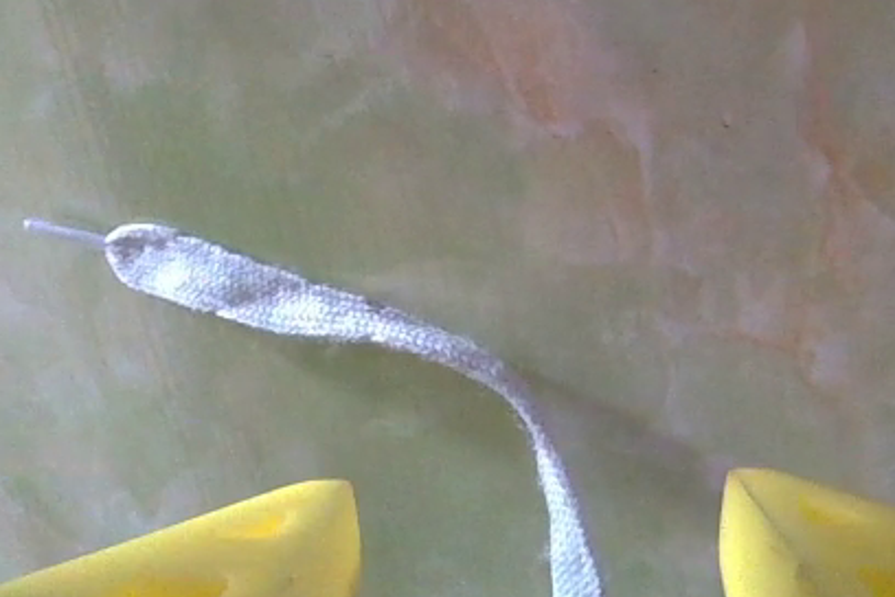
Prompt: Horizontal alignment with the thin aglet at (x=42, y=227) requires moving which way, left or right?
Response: Easy: left.

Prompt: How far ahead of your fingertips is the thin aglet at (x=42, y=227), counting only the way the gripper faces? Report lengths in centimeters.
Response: 7 cm in the pointing direction.

